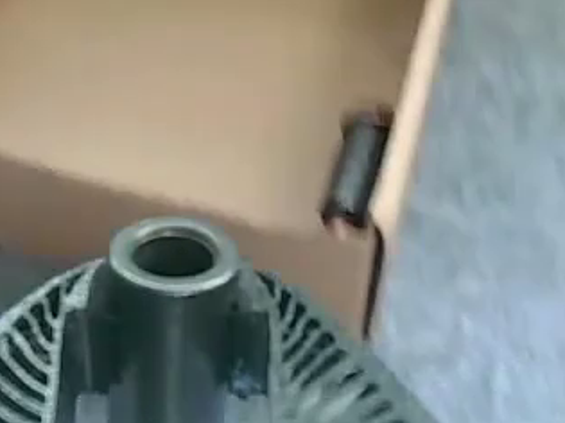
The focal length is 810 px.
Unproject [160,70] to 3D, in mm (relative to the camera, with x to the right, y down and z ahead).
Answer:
(-49, -56, 319)

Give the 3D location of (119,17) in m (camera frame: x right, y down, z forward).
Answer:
(-0.069, -0.082, 0.335)

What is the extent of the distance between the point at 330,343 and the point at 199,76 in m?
0.222

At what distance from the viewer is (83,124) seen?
1.001 ft

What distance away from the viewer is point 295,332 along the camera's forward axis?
11.1 cm

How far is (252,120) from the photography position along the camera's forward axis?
0.302m

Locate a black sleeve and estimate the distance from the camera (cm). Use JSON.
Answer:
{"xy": [165, 327], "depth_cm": 11.1}

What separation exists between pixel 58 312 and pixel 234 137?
0.189 metres

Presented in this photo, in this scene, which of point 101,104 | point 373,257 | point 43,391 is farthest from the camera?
point 101,104

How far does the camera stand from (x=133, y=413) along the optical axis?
121 millimetres

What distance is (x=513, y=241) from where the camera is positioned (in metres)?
0.271

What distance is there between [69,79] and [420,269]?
0.155 meters

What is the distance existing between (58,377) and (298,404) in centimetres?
3.0

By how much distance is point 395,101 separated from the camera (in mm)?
303

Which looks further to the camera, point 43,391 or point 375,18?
point 375,18

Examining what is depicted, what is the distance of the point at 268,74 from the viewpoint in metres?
0.315

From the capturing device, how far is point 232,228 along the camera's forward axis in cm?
20.7

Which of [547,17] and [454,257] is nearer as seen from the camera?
[454,257]
